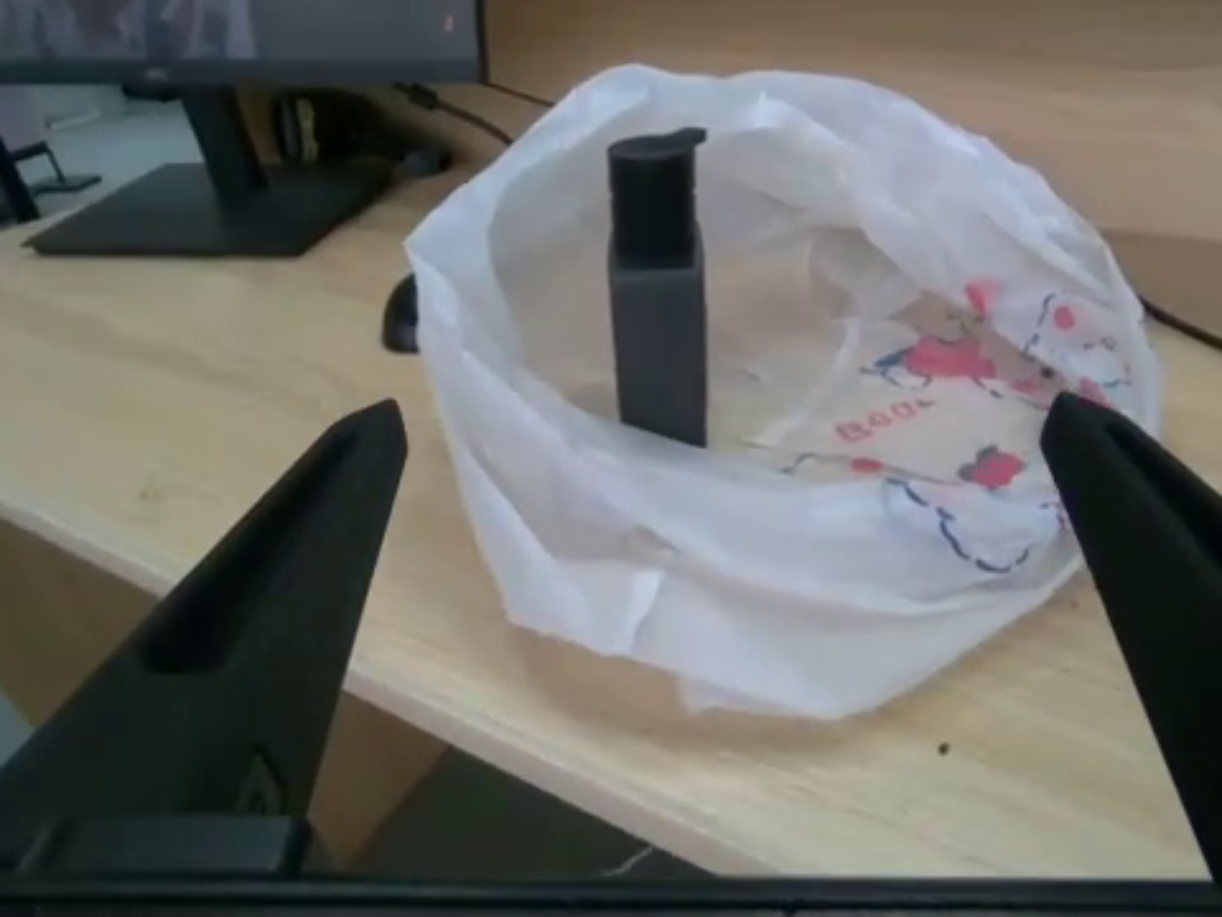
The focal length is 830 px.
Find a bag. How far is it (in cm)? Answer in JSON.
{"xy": [793, 561], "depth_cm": 27.2}
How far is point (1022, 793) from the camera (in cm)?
24.3
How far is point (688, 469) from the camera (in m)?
0.281
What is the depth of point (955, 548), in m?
0.285
